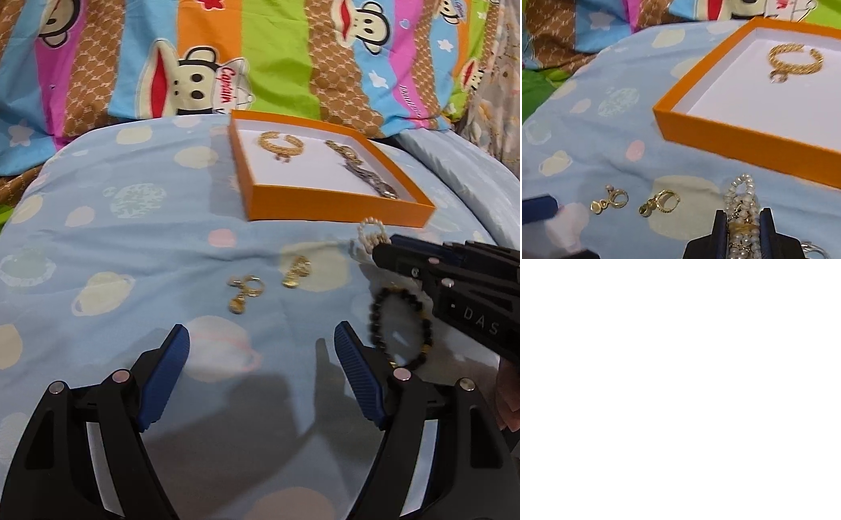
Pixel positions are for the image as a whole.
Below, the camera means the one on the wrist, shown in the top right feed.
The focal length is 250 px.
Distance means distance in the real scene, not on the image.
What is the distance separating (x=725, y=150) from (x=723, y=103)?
0.07m

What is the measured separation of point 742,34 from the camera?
279mm

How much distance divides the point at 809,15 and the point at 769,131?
0.29 metres

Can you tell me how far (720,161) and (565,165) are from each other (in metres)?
0.15

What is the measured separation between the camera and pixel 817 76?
223 mm

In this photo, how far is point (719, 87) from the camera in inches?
9.55

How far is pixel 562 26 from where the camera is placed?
1.718 feet

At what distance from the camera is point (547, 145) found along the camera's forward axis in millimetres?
259

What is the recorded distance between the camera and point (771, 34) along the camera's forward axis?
11.59 inches

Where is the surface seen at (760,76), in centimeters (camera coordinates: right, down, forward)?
(7.7, -5.4, 24.1)

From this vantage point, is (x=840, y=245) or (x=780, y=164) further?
(x=780, y=164)

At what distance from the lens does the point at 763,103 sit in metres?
0.21

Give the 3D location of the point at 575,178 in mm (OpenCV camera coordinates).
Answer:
(-94, 39, 205)

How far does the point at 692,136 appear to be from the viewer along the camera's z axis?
0.18 m

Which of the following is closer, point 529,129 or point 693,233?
point 693,233

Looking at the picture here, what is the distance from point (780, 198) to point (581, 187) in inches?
6.05

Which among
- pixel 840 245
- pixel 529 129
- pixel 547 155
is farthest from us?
pixel 529 129
